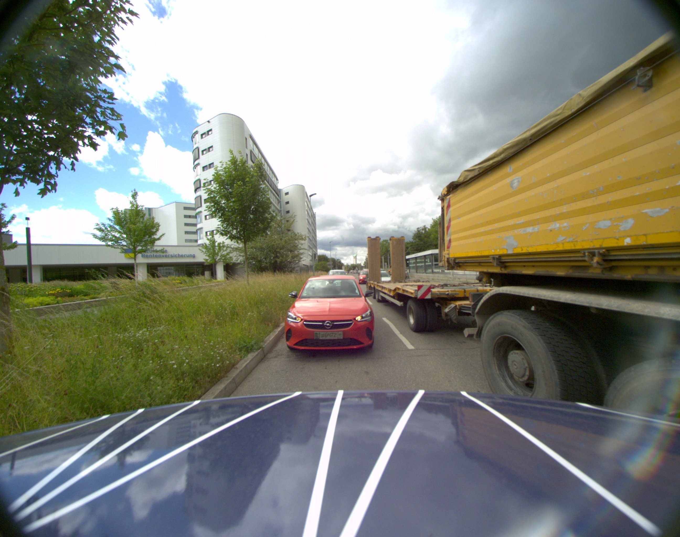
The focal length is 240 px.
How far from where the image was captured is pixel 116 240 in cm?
1462

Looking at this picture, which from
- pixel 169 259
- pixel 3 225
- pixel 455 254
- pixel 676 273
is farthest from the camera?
pixel 169 259

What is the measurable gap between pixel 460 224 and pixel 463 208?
0.66 feet

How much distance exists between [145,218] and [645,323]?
67.8 feet

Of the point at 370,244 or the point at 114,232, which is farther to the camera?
the point at 114,232

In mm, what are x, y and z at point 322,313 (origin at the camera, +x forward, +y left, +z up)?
(4439, 353, -797)

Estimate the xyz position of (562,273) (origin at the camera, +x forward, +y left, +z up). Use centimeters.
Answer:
(169, -156, -2)

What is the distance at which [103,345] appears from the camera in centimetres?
419

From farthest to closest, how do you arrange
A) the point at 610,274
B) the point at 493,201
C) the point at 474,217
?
the point at 474,217 > the point at 493,201 > the point at 610,274

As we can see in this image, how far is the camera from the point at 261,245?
19406mm

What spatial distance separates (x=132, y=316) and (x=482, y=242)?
7.50 m

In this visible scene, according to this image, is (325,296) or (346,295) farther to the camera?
(325,296)

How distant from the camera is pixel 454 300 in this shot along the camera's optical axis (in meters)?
5.16

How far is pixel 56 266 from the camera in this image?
31985mm

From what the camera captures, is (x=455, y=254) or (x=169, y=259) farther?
(x=169, y=259)

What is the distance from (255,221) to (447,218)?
933cm

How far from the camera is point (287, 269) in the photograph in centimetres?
2211

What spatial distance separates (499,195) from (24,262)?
4543 cm

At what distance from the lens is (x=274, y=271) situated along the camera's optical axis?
21.6 m

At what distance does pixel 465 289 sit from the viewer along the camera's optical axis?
669 centimetres

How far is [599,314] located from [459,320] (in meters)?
3.97

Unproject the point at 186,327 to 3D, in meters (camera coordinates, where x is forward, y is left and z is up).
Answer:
(4.76, 3.09, -1.12)

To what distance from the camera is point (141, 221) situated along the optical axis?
661 inches
